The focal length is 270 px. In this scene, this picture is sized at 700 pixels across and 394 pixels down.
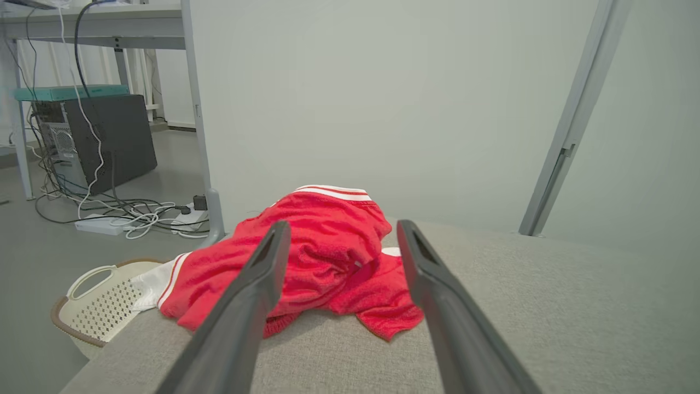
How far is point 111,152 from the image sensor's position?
1.369 meters

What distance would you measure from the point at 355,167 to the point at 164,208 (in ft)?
3.213

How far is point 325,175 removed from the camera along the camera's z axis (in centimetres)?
78.9

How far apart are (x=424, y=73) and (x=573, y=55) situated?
328mm

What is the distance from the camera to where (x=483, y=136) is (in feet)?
2.219

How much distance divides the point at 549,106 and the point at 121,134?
1.846 m

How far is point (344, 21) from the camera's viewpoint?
63.0 cm

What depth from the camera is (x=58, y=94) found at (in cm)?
110.0

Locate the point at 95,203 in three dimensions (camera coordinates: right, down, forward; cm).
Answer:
(-119.8, 7.0, 124.4)

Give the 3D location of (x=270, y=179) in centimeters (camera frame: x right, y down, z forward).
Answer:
(-23.7, -2.8, 82.5)

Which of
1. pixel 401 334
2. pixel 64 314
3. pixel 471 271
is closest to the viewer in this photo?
pixel 401 334

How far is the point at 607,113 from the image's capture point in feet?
2.029

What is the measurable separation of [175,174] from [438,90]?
1690 millimetres

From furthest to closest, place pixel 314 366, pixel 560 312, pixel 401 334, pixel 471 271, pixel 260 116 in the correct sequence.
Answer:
pixel 260 116, pixel 471 271, pixel 560 312, pixel 401 334, pixel 314 366

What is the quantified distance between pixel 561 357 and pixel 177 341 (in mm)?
353

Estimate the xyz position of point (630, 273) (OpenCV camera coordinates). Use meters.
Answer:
(0.413, 0.124, 0.375)

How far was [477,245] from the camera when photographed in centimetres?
42.1

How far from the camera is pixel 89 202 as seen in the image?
125.3 centimetres

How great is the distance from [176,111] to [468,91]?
2.842m

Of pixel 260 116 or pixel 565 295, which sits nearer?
pixel 565 295

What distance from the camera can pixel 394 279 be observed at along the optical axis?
0.277m

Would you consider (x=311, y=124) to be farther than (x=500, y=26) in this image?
Yes
